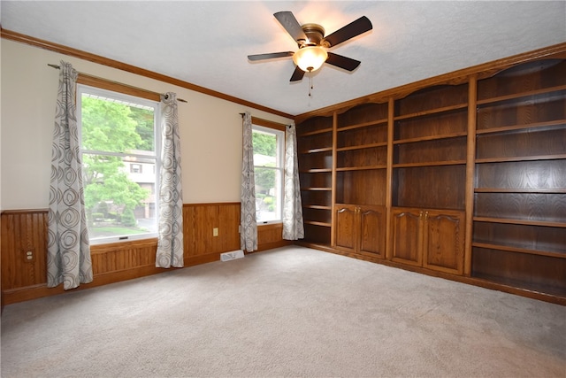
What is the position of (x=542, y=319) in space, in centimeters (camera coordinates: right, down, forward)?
(223, 112, 217)

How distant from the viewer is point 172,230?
3162 mm

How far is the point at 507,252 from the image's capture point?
2.99 metres

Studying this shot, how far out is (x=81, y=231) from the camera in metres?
2.56

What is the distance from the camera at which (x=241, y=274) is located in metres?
3.18

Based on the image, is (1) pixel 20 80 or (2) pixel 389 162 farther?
(2) pixel 389 162

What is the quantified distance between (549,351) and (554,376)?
31 cm

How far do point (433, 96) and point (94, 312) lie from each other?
15.3ft

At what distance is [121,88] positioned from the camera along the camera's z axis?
292cm

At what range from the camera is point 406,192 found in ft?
12.5

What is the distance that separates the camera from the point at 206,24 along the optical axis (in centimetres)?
218

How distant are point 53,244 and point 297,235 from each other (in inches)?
134

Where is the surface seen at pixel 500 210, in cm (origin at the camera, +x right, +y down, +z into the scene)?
(260, 25, 303)

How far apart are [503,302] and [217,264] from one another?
10.9ft

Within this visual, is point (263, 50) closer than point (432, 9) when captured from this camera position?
No

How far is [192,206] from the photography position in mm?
3527

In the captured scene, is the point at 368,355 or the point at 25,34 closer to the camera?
the point at 368,355

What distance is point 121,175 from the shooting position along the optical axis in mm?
2986

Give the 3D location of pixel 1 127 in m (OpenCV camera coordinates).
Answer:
(-2.54, -0.56, 2.28)

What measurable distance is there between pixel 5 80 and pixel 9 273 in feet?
5.79

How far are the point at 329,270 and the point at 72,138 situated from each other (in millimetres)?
3282

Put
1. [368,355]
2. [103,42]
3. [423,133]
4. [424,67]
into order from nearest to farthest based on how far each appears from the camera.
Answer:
[368,355], [103,42], [424,67], [423,133]

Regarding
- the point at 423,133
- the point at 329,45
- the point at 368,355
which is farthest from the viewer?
the point at 423,133
